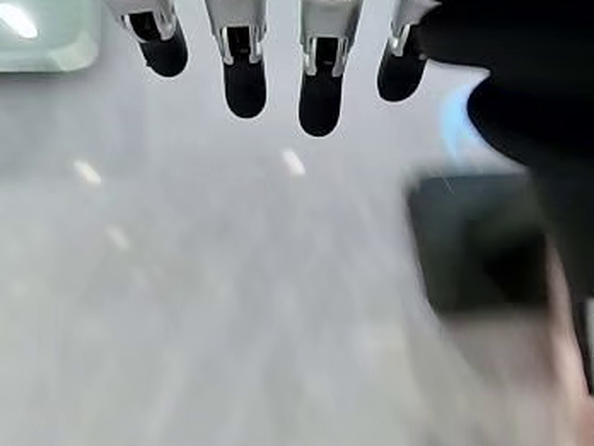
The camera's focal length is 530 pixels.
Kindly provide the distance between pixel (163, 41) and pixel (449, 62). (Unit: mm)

Somewhere around 108 millimetres.

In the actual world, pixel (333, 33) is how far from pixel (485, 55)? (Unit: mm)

Around 103 millimetres, point to point.

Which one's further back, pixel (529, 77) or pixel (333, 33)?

Probably pixel (333, 33).

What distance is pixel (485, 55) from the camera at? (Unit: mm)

I'd say 57 millimetres.

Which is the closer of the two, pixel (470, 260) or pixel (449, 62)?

The closer one is pixel (449, 62).

